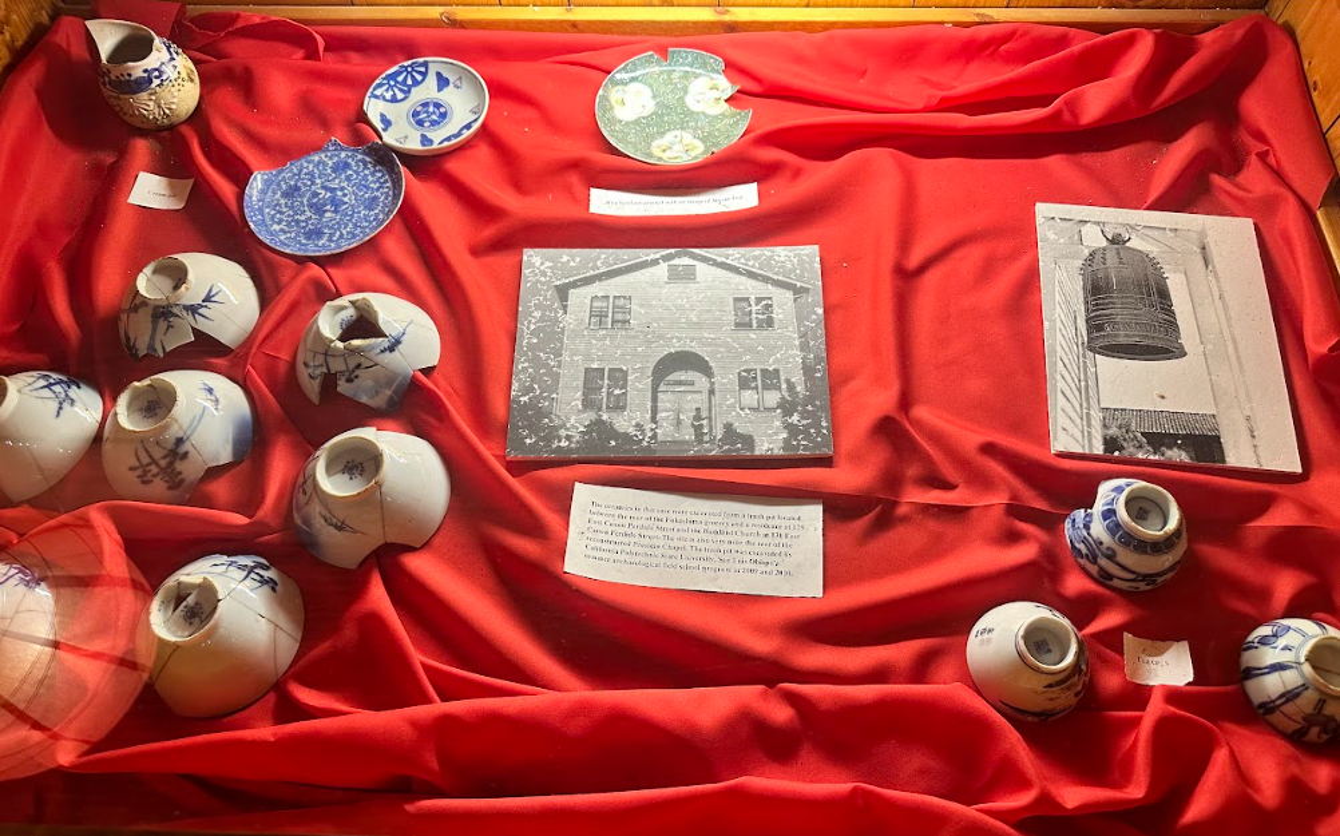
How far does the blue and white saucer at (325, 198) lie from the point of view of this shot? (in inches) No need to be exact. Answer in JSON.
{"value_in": 42}

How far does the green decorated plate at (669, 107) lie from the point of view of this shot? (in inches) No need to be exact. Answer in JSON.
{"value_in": 45}

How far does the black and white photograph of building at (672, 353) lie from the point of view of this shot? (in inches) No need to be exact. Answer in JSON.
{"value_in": 39}

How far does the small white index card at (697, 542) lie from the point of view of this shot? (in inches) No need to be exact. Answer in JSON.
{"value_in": 36}

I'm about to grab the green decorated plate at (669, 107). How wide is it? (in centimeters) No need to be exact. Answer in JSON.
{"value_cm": 15}

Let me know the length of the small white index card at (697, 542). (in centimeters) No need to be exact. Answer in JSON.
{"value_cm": 19}

